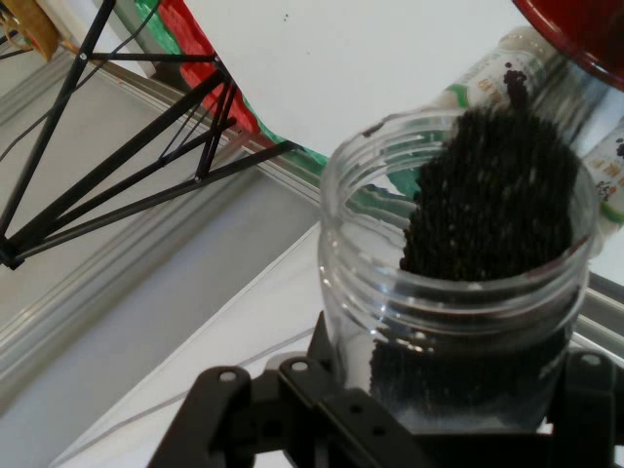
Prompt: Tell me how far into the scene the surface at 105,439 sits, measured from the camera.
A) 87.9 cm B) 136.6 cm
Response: A) 87.9 cm

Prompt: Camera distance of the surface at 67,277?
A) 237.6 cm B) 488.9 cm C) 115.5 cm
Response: C) 115.5 cm

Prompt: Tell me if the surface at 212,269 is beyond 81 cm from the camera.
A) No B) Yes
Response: B) Yes

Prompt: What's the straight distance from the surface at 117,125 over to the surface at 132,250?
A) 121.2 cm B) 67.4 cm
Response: B) 67.4 cm

